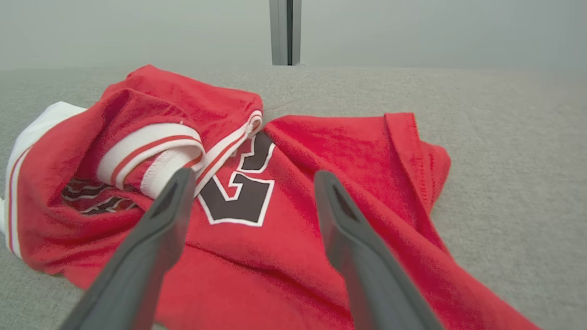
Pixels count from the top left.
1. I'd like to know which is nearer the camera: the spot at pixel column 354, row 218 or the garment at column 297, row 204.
spot at pixel column 354, row 218
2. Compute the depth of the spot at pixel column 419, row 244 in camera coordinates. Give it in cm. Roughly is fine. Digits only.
16
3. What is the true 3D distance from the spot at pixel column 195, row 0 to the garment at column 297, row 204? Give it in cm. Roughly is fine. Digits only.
63
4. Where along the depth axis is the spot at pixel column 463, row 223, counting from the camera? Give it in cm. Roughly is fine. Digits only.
19
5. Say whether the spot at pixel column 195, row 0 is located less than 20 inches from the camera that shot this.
no
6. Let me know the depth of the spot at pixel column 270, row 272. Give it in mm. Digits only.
159
